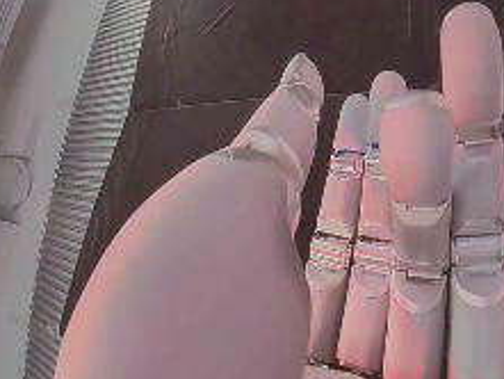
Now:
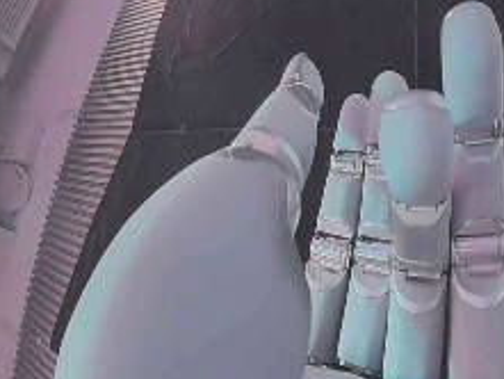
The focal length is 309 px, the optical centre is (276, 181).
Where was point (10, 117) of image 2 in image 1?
[6, 112]
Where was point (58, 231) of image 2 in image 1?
[61, 220]
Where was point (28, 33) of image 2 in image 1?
[19, 26]
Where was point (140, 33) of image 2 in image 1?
[131, 14]
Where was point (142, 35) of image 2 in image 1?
[134, 16]
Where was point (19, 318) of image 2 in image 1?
[27, 309]
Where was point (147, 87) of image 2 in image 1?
[141, 68]
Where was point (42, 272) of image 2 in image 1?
[47, 262]
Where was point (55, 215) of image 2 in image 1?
[57, 204]
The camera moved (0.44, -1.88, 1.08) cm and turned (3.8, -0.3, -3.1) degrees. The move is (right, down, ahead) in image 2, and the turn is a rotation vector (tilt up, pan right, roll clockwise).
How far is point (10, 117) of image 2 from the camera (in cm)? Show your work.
Match in image 1: (6, 112)
Lens distortion: too large to triangulate
Estimated depth ≈ 173.7 cm
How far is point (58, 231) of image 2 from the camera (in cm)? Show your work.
Match in image 1: (61, 220)
Lens distortion: too large to triangulate
Estimated depth ≈ 123.1 cm
